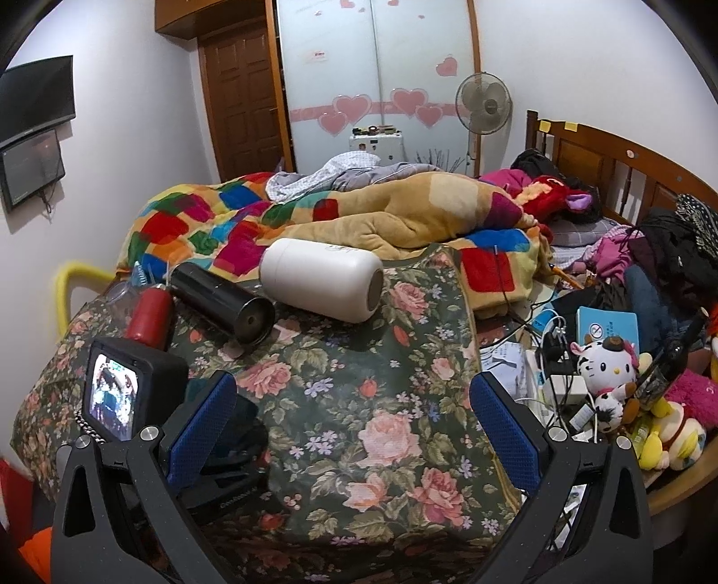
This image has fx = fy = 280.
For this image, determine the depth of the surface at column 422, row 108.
Roughly 161.9 cm.
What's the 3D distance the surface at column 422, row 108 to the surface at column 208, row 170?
Roughly 210.7 cm.
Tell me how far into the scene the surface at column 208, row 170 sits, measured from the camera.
Roughly 236.3 cm.
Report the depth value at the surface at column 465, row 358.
Roughly 33.2 cm.
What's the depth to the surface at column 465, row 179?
Roughly 58.8 cm.
